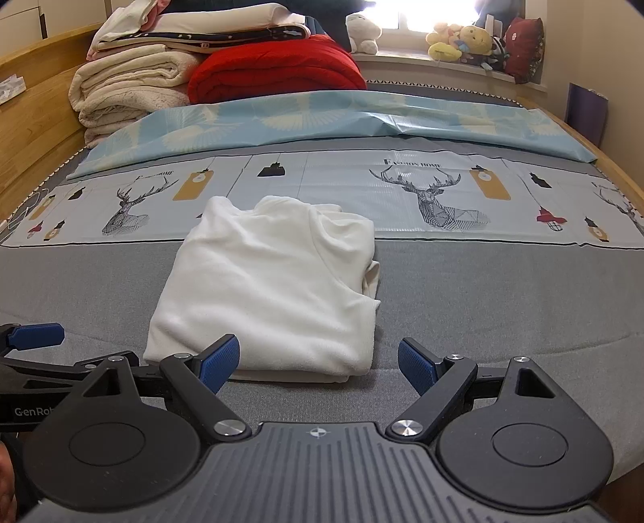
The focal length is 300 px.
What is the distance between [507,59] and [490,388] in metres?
1.711

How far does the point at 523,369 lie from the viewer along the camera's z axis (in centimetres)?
7.9

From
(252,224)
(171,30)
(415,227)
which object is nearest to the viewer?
(252,224)

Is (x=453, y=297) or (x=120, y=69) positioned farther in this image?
(x=120, y=69)

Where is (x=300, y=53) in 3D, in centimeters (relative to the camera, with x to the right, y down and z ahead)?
(-5.1, -63.9, 72.8)

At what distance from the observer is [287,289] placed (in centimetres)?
31.0

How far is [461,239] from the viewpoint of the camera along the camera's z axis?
41.4cm

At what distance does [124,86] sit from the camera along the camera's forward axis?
2.570 feet

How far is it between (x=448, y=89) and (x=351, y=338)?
1382 millimetres

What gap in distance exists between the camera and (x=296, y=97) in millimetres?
798

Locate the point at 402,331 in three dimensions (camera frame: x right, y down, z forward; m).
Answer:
(0.091, 0.066, 0.313)

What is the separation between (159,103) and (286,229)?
2.734ft

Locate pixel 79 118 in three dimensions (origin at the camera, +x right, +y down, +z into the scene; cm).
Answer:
(-98.8, -62.9, 83.8)

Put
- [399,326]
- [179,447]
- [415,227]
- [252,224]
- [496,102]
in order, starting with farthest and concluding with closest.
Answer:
[496,102], [415,227], [252,224], [399,326], [179,447]

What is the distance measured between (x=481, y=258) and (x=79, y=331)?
1.921ft

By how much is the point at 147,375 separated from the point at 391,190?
0.506 metres

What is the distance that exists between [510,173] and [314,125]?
0.506 metres

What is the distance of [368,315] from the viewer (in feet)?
0.894

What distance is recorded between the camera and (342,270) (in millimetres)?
329

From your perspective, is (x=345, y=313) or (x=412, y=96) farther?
(x=412, y=96)

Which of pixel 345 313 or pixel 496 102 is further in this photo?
pixel 496 102

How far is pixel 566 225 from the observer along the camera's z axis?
424mm

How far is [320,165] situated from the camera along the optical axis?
1.992 feet
